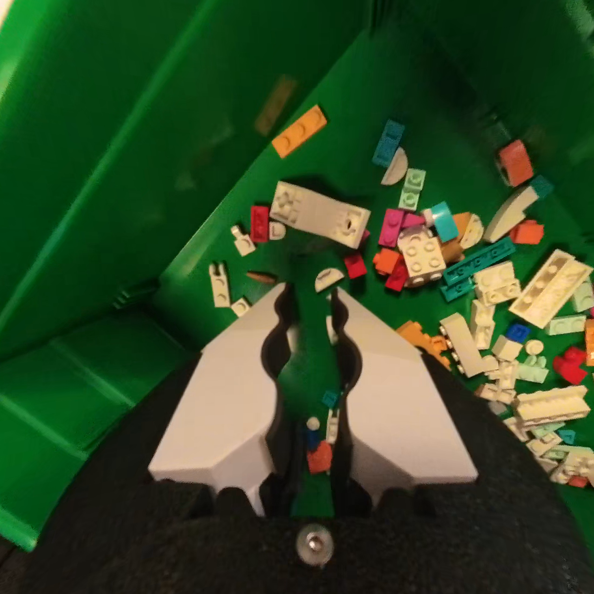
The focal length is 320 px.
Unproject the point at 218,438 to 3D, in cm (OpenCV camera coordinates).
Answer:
(-1.7, 3.1, 6.9)

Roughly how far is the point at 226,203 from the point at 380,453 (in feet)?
0.43

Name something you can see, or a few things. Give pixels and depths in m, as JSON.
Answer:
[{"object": "orange three-stud plate", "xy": [299, 131], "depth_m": 0.142}, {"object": "small white half-round tile", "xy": [328, 277], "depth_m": 0.158}, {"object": "deep green plastic bin", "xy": [105, 158], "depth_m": 0.084}, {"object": "long pale grey block", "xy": [320, 213], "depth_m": 0.140}]

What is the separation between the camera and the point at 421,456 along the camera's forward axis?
0.06 metres

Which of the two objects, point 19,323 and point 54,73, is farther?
point 19,323

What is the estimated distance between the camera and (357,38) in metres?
0.14

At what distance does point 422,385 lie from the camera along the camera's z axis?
8.1 cm

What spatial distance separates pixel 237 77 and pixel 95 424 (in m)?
0.13

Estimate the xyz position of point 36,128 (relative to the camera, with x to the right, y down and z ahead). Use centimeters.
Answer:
(-4.9, -3.1, 6.6)

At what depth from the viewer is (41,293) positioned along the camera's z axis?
10.4cm

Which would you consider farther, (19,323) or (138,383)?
(138,383)

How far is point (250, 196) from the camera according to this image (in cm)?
15.5

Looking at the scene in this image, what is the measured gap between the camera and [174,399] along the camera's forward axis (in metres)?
0.08

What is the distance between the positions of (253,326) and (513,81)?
126mm

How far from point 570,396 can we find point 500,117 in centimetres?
13.9

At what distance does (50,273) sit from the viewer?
9.9 cm

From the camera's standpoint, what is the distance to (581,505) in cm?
16.8

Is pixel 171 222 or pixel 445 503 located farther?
pixel 171 222
